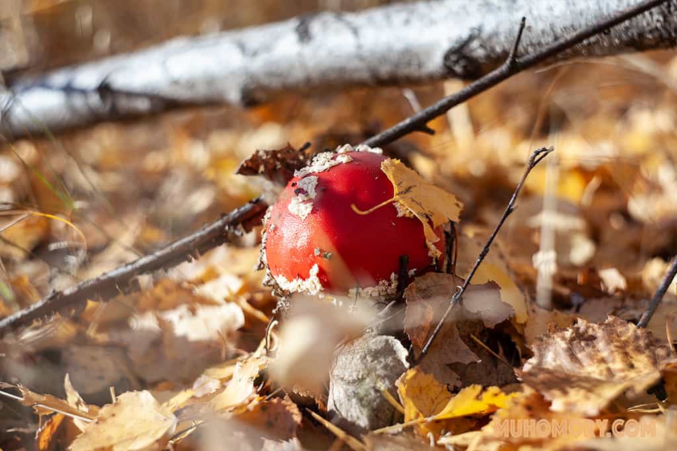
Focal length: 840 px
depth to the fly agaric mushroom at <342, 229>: 33.6 centimetres
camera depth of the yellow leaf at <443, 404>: 32.0 centimetres
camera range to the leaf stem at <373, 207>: 33.7 centimetres
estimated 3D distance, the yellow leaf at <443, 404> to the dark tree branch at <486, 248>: 6.2 centimetres
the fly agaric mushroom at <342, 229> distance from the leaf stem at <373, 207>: 1.5 centimetres
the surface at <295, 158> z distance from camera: 39.7 centimetres
